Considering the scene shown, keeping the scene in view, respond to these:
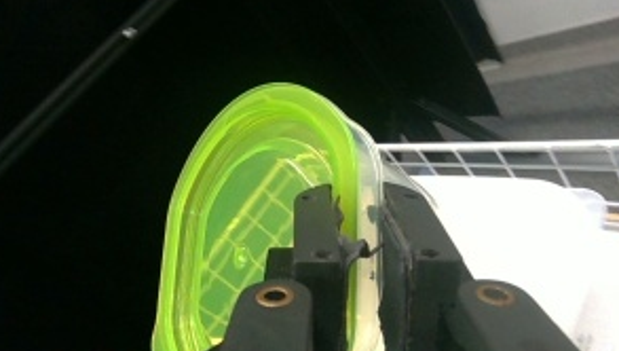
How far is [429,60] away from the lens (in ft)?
4.904

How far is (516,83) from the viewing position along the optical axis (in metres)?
1.729

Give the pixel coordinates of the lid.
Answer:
(229, 218)

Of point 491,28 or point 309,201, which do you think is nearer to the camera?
point 309,201

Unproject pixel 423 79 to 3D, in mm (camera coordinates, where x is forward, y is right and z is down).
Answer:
(1563, 387, -324)

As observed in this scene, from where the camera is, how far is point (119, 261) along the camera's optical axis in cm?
108.9

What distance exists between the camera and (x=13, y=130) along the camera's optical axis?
3.112 feet

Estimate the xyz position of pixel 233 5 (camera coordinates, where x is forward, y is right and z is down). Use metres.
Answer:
(1.207, -0.195, -0.438)

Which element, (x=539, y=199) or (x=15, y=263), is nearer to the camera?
(x=539, y=199)

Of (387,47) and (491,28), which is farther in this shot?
(491,28)

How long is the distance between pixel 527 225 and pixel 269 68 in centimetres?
117.7

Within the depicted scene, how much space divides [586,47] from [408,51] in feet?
2.201

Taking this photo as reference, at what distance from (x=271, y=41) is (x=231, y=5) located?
143 millimetres

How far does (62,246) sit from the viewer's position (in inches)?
39.95

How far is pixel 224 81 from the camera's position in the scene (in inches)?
47.77

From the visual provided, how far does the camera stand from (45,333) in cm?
100.5

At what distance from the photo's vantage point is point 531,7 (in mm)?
1639

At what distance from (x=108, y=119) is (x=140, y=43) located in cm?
19.1
